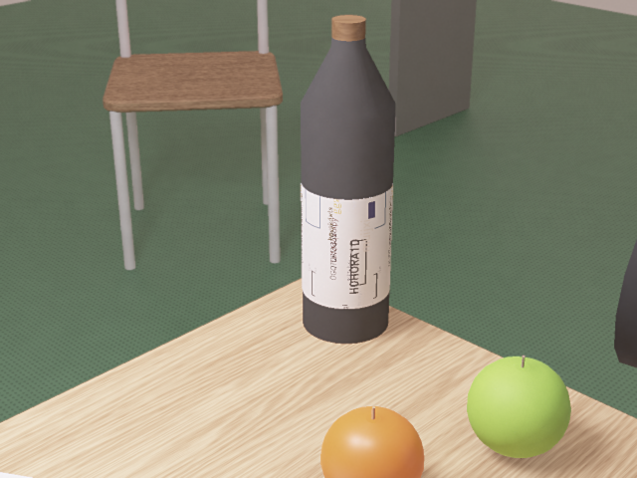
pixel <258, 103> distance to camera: 2.45 m
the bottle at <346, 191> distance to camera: 0.92 m
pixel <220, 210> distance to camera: 2.95 m
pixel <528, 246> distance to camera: 2.73 m
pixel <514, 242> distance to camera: 2.76 m
